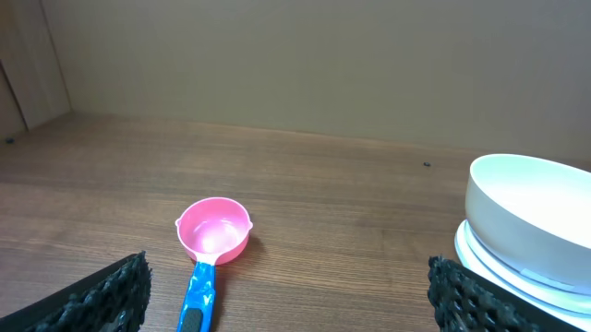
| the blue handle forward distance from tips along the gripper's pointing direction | 10.7cm |
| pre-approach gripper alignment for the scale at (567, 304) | Right 23.6cm, down 14.9cm |
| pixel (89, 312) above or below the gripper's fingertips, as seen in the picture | Below |
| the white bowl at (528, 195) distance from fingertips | 38.4cm |
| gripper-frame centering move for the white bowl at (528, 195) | Right 28.0cm, down 11.6cm |
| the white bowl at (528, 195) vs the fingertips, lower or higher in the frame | Higher |
